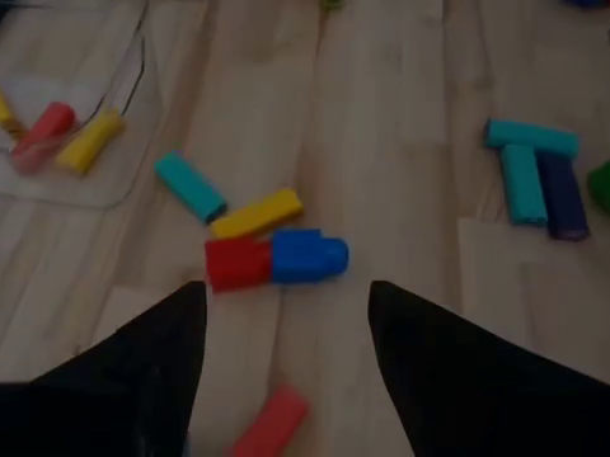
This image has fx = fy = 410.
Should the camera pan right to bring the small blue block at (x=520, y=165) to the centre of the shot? Yes
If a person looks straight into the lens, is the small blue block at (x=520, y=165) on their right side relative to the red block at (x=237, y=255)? No
